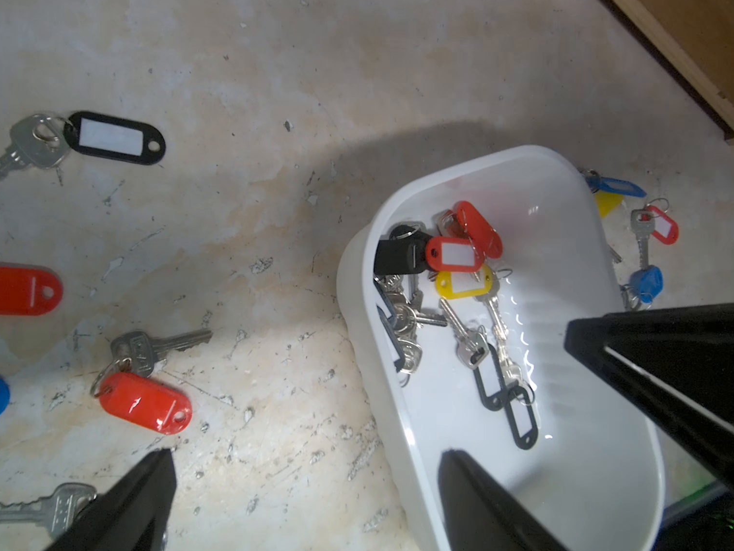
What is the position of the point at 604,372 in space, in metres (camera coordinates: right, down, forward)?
(0.105, 0.041, 0.164)

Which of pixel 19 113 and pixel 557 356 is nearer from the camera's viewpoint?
pixel 19 113

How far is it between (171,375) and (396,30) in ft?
0.873

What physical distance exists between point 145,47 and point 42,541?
25.1 cm

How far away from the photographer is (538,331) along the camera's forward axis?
266 millimetres

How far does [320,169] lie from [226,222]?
0.070 metres

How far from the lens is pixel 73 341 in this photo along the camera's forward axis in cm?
14.6

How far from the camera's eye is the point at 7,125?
139 mm

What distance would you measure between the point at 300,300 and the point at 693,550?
0.406 m

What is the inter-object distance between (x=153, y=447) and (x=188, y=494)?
1.26 inches

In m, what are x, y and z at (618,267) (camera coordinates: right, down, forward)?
(0.222, -0.006, 0.332)

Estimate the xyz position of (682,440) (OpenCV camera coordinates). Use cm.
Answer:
(11.4, 5.7, 13.9)

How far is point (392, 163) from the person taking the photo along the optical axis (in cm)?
23.6

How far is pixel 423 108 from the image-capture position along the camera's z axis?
0.251 m

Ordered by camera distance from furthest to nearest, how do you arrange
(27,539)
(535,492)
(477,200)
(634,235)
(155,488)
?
(634,235) > (535,492) > (477,200) > (27,539) > (155,488)

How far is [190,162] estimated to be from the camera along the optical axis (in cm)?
17.7

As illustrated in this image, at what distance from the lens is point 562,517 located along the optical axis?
0.824 feet

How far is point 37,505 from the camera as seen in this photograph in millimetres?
135

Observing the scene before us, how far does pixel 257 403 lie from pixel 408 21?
273mm

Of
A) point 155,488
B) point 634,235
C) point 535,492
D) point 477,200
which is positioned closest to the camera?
point 155,488

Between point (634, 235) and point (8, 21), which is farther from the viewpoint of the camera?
point (634, 235)

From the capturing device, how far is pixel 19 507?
0.433 feet

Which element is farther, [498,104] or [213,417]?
[498,104]
